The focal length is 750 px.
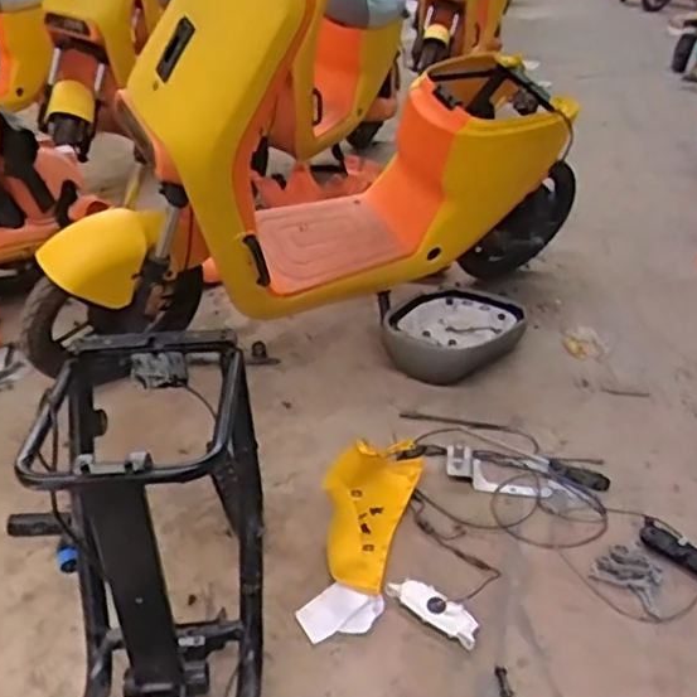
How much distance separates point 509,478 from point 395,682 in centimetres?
49.9

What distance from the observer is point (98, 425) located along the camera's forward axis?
0.979 metres

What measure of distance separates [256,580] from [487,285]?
141.4cm

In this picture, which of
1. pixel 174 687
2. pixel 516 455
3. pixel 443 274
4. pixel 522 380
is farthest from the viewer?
pixel 443 274

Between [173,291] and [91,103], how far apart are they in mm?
1221

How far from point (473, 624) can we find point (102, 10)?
7.283 ft

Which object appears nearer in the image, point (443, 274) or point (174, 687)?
point (174, 687)

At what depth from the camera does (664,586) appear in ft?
3.858

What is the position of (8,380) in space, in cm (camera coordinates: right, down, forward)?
(-73.1, 6.8, 162.2)

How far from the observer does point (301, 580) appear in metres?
1.152

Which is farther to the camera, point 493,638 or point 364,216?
point 364,216

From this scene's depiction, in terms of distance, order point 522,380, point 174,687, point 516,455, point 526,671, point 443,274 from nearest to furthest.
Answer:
point 174,687
point 526,671
point 516,455
point 522,380
point 443,274

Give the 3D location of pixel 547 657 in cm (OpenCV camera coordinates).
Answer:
(27.7, 43.0, 103.8)

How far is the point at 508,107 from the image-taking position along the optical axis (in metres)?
1.775

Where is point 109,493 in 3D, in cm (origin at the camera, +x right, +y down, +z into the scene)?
(-24.8, 15.0, 77.8)

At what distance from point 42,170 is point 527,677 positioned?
155.4 cm

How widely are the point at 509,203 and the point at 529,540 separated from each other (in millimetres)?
881

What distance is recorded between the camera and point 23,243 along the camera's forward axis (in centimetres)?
180.5

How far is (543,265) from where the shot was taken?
7.975 feet

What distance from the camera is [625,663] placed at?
1079mm

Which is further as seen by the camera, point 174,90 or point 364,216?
point 364,216

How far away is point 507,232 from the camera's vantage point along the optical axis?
1.969 meters

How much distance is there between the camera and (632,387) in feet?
5.739
